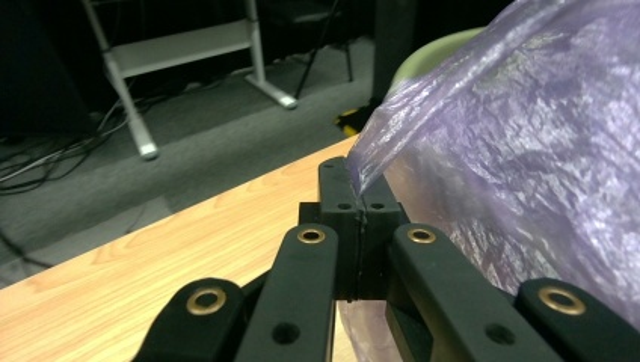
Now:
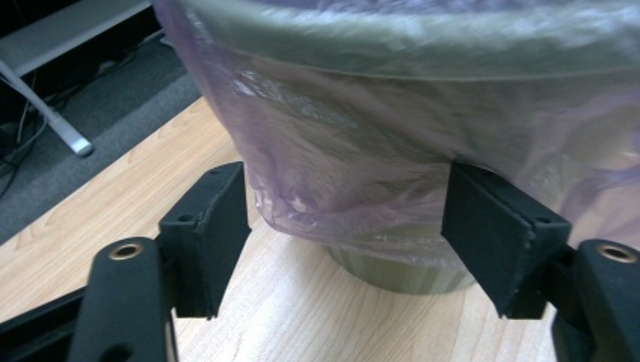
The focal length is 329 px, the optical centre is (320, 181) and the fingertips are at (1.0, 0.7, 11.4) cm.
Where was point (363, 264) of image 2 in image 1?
out of view
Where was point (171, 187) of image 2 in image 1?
[251, 248]
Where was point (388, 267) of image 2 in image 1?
out of view
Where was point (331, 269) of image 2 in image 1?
out of view
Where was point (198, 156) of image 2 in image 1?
[281, 223]
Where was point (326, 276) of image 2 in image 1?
out of view
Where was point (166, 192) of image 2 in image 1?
[246, 251]
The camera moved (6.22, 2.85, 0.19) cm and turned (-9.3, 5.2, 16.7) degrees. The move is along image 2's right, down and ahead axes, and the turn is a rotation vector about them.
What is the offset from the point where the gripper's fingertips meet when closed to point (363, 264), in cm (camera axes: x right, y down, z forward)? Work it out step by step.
In image 1: out of view, so can't triangulate
Estimated depth ≈ 22.3 cm
Right of the camera = (x - centre x) × depth / focal length = (363 - 320) × 22.3 / 329 = 2.9 cm
Down from the camera = (y - centre y) × depth / focal length = (264 - 181) × 22.3 / 329 = 5.6 cm
From the fingertips = (right, down, depth) - fingertips = (2.9, 5.6, 22.3) - (1.0, 0.7, 11.4) = (1.9, 4.9, 10.9) cm
Would the fingertips close on that exact spot? no
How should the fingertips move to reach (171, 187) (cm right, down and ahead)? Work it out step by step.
In image 1: (251, 248)
Lens distortion: small
Corrected for the turn = (251, 248) rotated by (9.3, -5.2, -16.7) degrees = (236, 216)
Parallax in x = 236 - 171 = 65 px
Pixels from centre = 236 - 320 = -84 px
Depth = (focal length × move right - pixels from centre × move ahead) / parallax = (329 × 6.22 - (-84) × 0.19) / 65 = (2046.38 - (-15.96)) / 65 = 2062.34 / 65 = 31.7 cm
Right of the camera = (x - centre x) × depth / focal length = (171 - 320) × 31.7 / 329 = -14.4 cm
Down from the camera = (y - centre y) × depth / focal length = (187 - 181) × 31.7 / 329 = 0.6 cm
From the fingertips = (right, down, depth) - fingertips = (-14.4, 0.6, 31.7) - (1.0, 0.7, 11.4) = (-15.4, -0.1, 20.3) cm
Would the fingertips close on that exact spot? no
